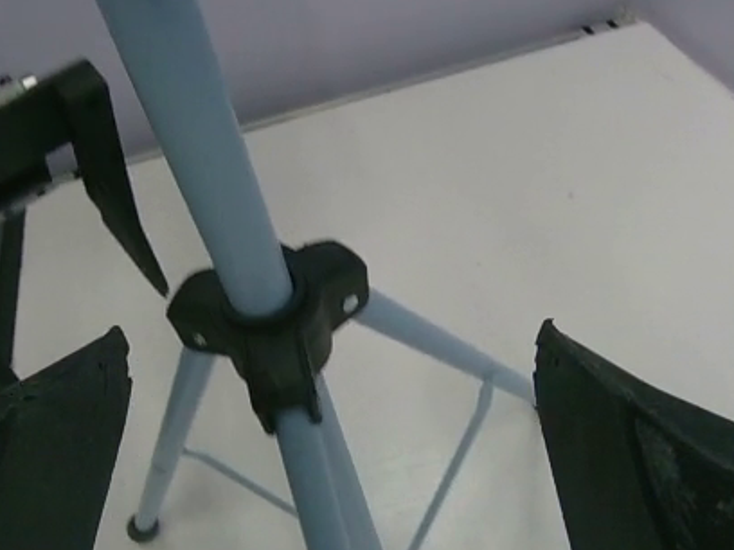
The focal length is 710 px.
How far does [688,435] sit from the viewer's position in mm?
91

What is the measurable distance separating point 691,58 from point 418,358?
0.470 m

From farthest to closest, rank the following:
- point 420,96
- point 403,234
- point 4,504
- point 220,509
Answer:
point 420,96
point 403,234
point 220,509
point 4,504

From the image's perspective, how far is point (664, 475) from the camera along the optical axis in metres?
0.088

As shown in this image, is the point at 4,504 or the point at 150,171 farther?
the point at 150,171

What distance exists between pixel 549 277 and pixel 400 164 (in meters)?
0.194

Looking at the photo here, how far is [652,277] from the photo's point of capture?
21.87 inches

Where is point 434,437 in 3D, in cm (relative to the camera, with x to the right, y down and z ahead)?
(4.6, 11.2, 49.0)

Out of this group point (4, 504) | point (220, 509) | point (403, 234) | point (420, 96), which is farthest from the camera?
point (420, 96)

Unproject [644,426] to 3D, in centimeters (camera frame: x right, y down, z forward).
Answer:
(3.7, 2.0, 9.5)

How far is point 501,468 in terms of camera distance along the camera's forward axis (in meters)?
0.470

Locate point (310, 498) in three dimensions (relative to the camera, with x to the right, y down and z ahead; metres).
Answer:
(-0.017, 0.068, 0.217)

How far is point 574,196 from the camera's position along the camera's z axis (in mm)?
623

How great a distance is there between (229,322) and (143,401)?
365 millimetres

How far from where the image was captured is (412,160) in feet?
2.237

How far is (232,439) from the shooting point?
1.671ft

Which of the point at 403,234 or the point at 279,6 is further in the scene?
the point at 279,6

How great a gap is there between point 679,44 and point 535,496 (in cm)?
54.8

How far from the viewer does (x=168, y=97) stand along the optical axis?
0.504 ft

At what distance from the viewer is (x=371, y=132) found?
0.720m

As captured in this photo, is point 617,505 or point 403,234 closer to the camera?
point 617,505

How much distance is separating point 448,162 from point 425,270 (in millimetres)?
137

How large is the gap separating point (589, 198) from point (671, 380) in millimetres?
189
